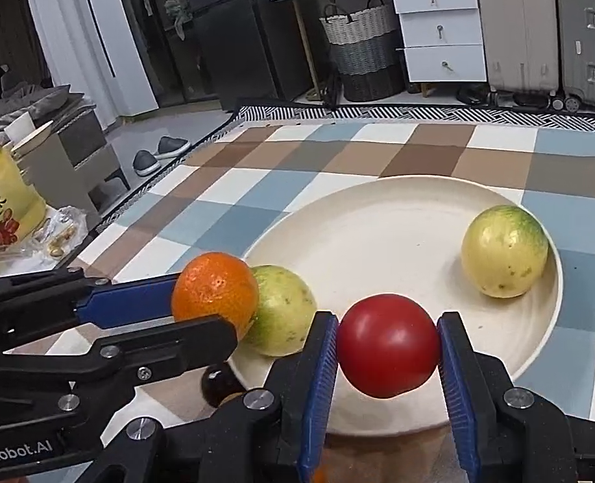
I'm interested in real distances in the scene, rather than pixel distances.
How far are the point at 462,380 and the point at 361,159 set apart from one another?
36.0cm

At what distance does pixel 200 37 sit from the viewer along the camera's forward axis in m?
2.19

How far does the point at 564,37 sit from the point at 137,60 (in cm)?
295.3

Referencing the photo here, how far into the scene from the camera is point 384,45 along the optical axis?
174.5cm

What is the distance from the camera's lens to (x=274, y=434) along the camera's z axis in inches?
2.99

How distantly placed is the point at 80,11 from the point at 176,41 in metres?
1.31

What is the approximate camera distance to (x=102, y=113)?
328.7 centimetres

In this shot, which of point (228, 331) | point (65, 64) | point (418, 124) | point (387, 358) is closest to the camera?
point (387, 358)

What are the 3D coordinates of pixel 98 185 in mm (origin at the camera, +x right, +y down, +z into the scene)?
(-990, -258, 1765)

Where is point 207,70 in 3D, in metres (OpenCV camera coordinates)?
(-0.655, -1.134, 2.498)

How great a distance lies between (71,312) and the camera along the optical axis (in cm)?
14.2

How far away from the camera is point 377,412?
191mm

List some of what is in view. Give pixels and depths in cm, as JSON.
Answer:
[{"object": "red tomato", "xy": [388, 354], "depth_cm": 11.1}, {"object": "cream plate", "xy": [407, 234], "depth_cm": 29.1}, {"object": "yellow-green guava", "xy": [505, 251], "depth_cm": 18.9}, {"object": "green guava", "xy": [280, 312], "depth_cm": 21.5}, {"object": "dark purple fruit", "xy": [220, 384], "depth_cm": 21.7}]

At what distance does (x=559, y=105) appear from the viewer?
4.468 ft

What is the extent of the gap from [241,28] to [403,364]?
2.22 metres

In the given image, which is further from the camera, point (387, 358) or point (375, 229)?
point (375, 229)

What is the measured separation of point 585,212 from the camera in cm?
24.7

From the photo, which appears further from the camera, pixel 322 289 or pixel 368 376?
pixel 322 289
